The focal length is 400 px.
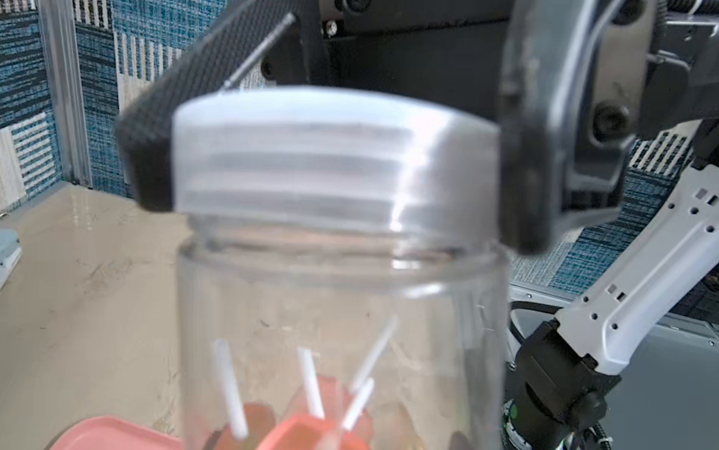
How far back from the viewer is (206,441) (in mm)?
66

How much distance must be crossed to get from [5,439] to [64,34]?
21.30 inches

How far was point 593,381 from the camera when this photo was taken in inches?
15.54

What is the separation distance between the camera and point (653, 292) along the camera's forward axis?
37.0cm

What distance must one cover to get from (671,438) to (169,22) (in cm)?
87.7

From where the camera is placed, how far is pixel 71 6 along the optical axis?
593mm

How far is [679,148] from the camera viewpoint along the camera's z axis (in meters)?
0.635

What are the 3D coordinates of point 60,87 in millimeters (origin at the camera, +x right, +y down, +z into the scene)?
(-488, -209, 637)

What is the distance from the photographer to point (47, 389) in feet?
1.296

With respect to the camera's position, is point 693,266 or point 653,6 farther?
point 693,266

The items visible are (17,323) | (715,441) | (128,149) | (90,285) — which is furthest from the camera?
(715,441)

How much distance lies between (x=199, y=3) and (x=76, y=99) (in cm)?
27.5

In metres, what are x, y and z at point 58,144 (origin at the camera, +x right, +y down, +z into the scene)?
(-0.519, -0.130, 0.674)

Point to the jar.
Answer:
(339, 344)

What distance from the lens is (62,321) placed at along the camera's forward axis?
1.510 feet

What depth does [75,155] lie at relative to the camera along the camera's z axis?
2.274ft

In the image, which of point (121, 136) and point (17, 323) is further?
point (17, 323)

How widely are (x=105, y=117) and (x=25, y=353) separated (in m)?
0.403
